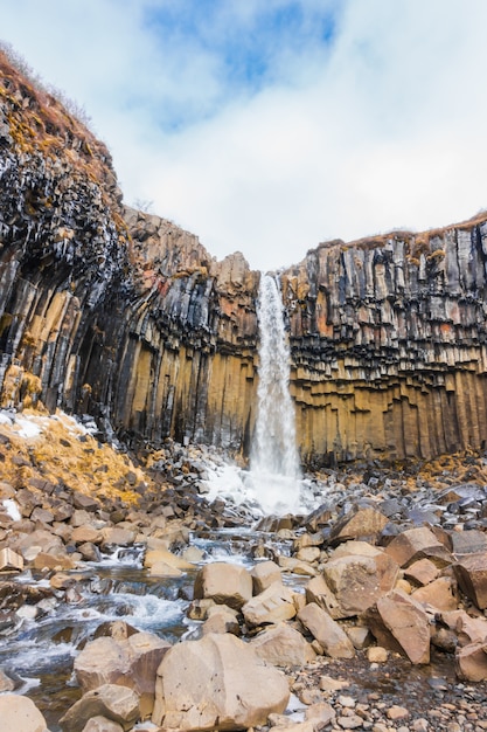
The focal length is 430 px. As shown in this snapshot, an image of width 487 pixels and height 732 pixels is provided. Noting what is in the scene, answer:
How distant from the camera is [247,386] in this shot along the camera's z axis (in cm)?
2597

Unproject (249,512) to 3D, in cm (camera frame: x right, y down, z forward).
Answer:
(23, 573, 1692)

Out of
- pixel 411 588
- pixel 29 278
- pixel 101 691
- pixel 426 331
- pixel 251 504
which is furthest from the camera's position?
pixel 426 331

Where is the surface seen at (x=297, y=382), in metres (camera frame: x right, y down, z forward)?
(3.31, 1.04, 26.64)

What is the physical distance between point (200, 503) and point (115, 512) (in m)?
4.84

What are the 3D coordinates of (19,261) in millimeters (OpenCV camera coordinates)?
(-7218, -3364, 13922)

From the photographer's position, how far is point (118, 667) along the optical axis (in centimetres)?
361

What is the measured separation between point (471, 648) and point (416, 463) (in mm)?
22329

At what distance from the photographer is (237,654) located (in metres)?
3.71

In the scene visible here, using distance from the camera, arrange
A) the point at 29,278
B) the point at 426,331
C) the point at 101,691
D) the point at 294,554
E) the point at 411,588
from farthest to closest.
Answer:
the point at 426,331, the point at 29,278, the point at 294,554, the point at 411,588, the point at 101,691

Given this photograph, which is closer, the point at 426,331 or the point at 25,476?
the point at 25,476

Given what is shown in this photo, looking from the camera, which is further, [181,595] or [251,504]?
[251,504]

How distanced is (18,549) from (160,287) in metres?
16.1

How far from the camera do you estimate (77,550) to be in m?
8.65

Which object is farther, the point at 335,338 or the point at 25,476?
the point at 335,338

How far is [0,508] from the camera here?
8961mm

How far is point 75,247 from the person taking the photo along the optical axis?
1580cm

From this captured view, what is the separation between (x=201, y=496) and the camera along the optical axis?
17391 millimetres

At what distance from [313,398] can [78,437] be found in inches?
626

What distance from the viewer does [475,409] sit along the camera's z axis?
2428 cm

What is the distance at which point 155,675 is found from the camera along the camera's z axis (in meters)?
3.68

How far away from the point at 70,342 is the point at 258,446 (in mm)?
13085

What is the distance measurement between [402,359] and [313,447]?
7435mm
